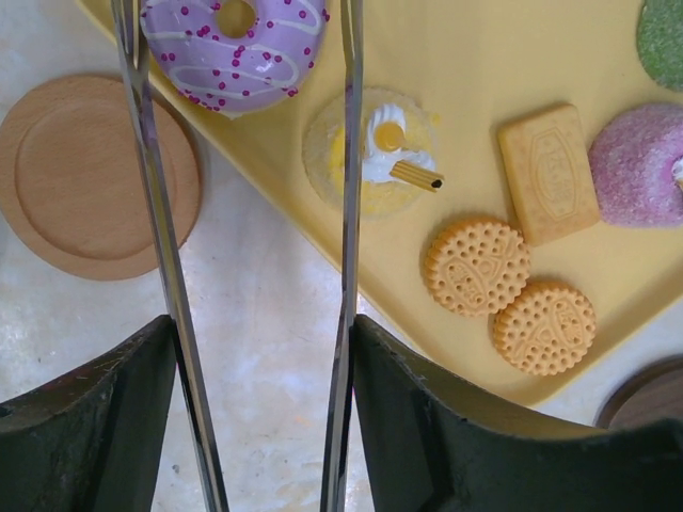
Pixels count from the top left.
Question: Reading the photo as a north-up map, which of the yellow cupcake @ x=390, y=196 or the donut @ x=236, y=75 would you reach first when walking in from its northern edge?
Answer: the donut

Question: Which way would a fan aimed from the yellow cupcake @ x=390, y=196 at the donut push the air, left or right as seen by the camera?
Answer: left

Question: Is this statement false or true: the pink cupcake @ x=660, y=132 is not to the left of the donut?
Answer: true

Question: From the camera's view, which way would the pink cupcake @ x=660, y=132 have to be slid to move it away from the gripper, right or left?
Answer: right

Question: Which half of a non-mirrored copy of this photo contains the part of the yellow tray @ x=490, y=59, right or left?
Answer: right

